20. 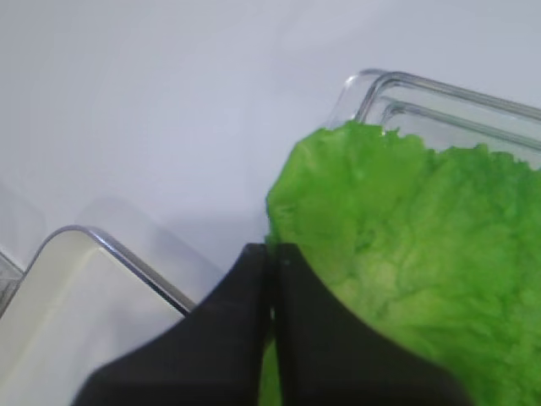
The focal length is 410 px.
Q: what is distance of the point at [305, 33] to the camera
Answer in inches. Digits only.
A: 9.8
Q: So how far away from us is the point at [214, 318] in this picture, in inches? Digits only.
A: 3.0
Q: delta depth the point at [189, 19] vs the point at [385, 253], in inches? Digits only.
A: 4.8
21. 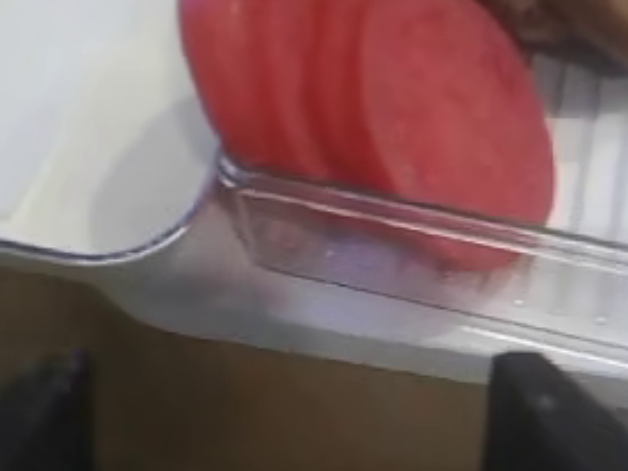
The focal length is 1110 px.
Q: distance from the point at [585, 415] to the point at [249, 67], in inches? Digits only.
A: 6.9
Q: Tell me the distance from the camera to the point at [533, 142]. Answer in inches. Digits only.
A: 12.4
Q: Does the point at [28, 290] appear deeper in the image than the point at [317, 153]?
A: Yes.
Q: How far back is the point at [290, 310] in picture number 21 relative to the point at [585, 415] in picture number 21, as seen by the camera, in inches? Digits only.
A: 8.0
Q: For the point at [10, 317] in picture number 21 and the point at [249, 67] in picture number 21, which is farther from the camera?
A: point at [10, 317] in picture number 21
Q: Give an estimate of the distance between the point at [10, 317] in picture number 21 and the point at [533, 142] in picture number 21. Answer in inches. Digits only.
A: 38.5
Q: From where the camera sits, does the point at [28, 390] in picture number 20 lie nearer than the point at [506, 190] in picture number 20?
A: No.
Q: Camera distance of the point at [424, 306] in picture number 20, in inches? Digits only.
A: 6.1
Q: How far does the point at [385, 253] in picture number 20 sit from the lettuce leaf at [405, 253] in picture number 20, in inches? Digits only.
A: 0.3
